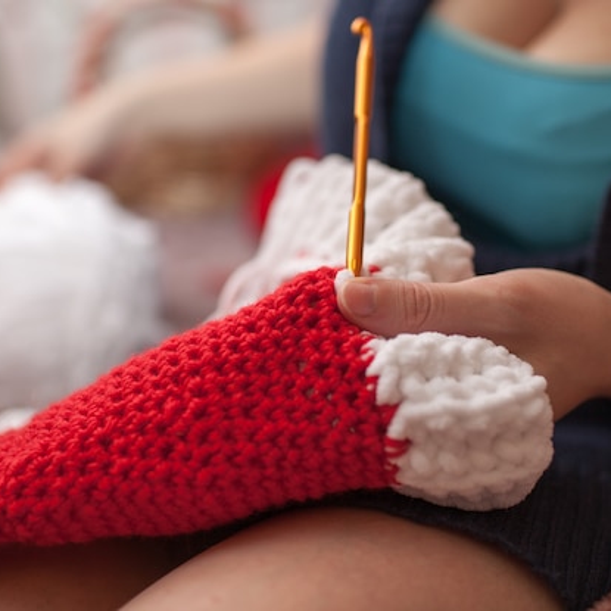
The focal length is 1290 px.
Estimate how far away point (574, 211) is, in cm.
77.3
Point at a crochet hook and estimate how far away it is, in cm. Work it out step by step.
Pixel: (361, 145)
Opposite edges: (355, 274), (364, 18)
Span in the image = √((364 − 355)² + (274 − 18)²) = 256 px
Real span ≈ 11.5 cm
Depth = focal length × real span / span in the image = 1290 × 11.5 / 256 = 57.9 cm
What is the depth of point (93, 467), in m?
0.54
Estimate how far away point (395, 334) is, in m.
0.54
